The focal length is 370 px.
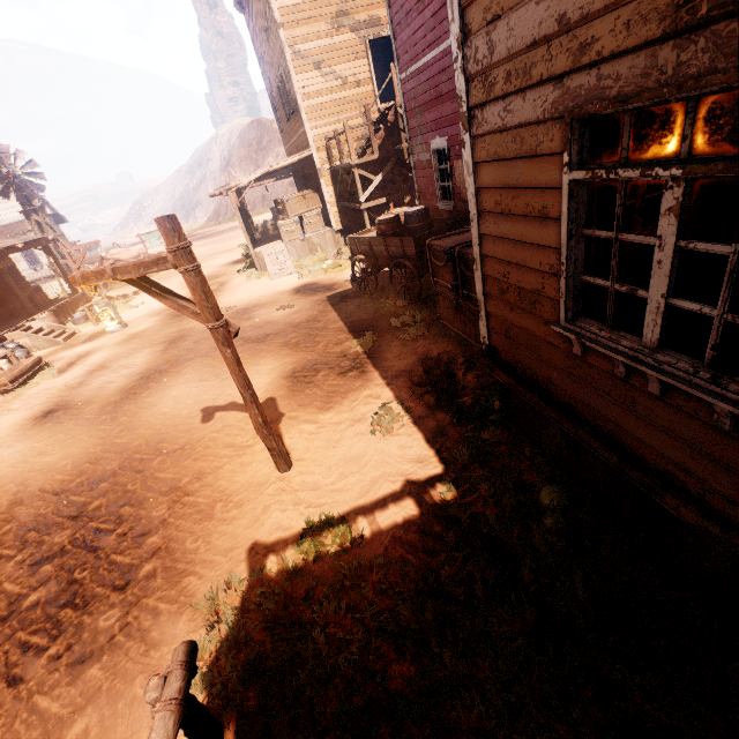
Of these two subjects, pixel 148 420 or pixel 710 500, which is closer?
pixel 710 500

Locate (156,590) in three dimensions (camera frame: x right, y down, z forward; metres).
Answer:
(-2.32, 2.40, 4.02)

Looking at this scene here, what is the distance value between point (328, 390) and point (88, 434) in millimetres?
5102

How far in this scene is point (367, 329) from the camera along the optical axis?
28.4 ft

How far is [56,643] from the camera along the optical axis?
12.3 ft

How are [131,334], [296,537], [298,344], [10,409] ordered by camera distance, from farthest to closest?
[131,334], [10,409], [298,344], [296,537]

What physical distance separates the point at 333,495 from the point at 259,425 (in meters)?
1.28

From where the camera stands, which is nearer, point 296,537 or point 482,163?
point 482,163

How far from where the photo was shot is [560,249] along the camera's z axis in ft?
9.20

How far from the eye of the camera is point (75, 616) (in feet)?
13.0

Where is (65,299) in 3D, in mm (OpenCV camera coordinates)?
(-14436, -3315, 17531)

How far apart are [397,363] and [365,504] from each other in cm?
319

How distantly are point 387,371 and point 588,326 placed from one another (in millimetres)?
4249

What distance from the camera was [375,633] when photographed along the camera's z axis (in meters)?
3.02

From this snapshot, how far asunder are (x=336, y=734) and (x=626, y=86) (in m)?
4.44

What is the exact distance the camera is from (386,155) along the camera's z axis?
12.8 meters

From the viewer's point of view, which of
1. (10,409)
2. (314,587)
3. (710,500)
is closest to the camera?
(710,500)

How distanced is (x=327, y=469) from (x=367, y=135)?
617 inches

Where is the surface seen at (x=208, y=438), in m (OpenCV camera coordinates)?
(-2.76, 1.18, 6.33)

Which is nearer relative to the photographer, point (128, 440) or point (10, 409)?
point (128, 440)

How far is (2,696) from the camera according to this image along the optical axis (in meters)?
3.43

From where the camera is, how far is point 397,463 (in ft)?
15.6

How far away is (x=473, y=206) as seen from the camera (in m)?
3.65
